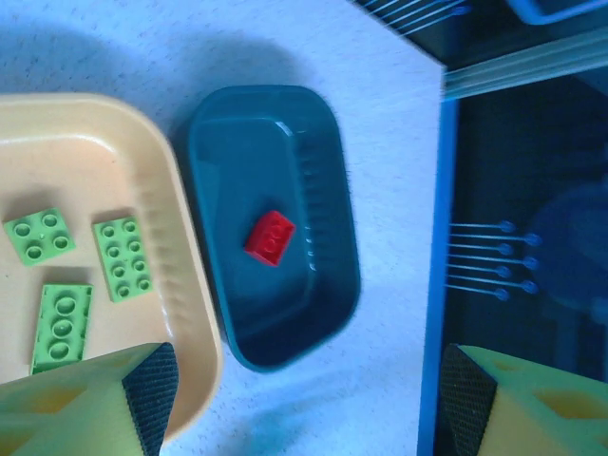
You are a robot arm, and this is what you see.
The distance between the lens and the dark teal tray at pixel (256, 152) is 37.9 centimetres.
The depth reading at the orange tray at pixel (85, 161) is 27.7 centimetres.
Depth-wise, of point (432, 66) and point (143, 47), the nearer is point (143, 47).
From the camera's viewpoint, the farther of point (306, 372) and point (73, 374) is point (306, 372).
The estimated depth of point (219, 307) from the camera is 28.8 centimetres.
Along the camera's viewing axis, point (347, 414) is 49.1 centimetres out.
